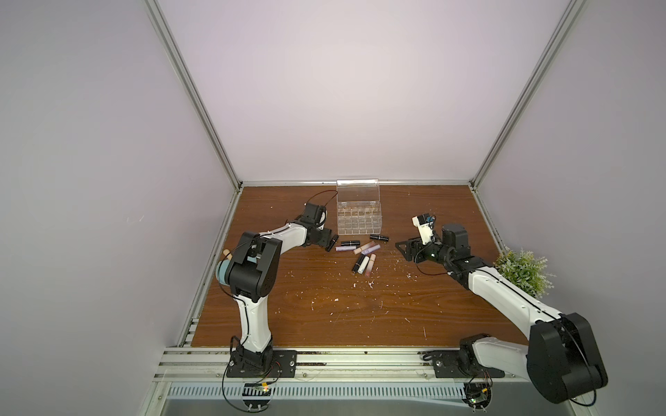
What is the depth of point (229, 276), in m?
0.540
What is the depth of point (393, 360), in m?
0.765
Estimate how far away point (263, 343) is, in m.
0.643
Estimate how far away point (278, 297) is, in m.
0.884
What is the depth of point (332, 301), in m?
0.875
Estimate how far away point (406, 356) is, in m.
0.772
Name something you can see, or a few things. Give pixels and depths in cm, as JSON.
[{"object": "black lipstick", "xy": [360, 257], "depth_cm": 97.1}, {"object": "clear acrylic lipstick organizer", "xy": [358, 207], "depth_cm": 109.3}, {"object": "white lip balm tube", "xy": [364, 261], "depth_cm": 95.4}, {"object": "potted green plant", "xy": [527, 270], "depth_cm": 74.7}, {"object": "lilac lip tube", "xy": [375, 248], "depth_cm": 99.4}, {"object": "aluminium front rail", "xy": [315, 365], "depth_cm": 76.0}]
